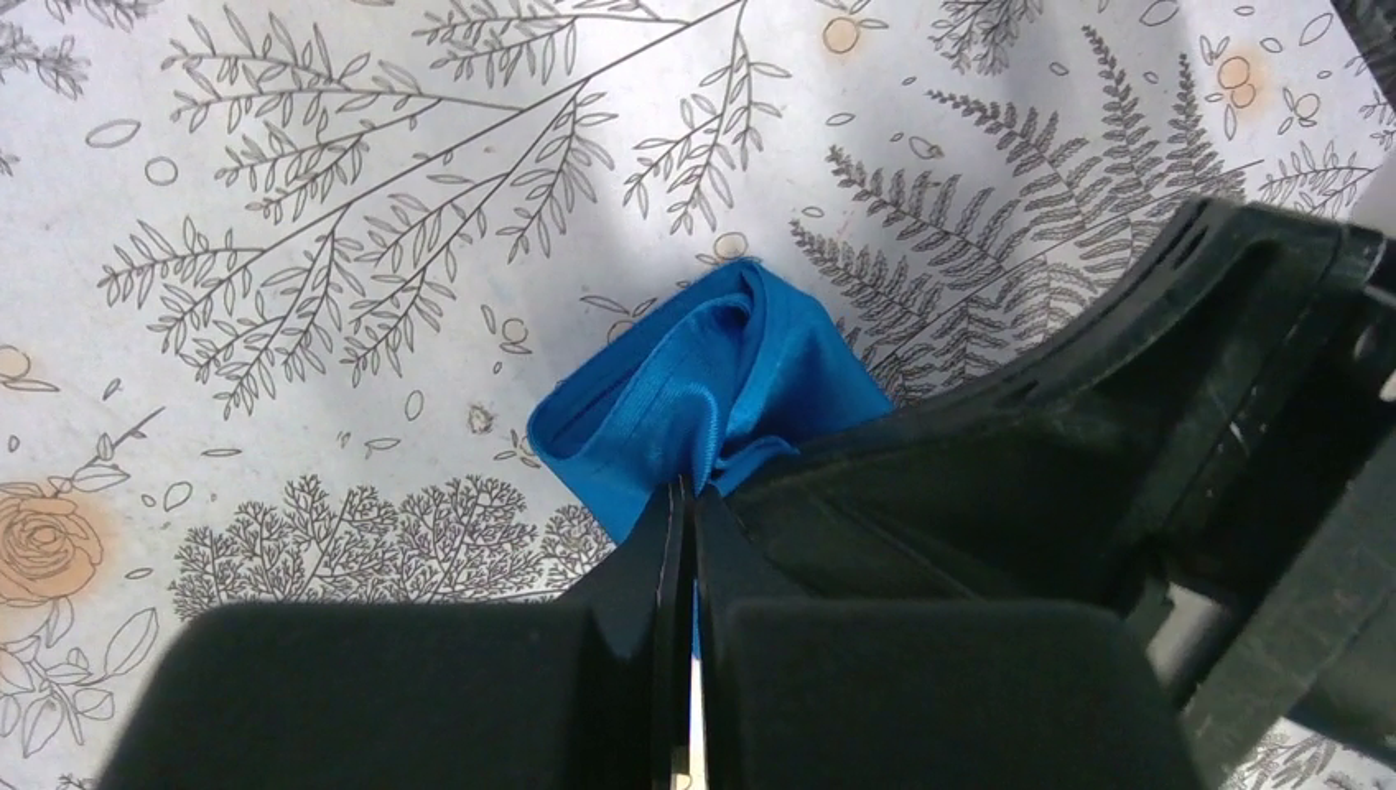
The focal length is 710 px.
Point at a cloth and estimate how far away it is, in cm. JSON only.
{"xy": [730, 379], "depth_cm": 14.9}
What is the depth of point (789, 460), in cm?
15.4
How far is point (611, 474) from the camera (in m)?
0.143
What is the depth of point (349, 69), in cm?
15.4
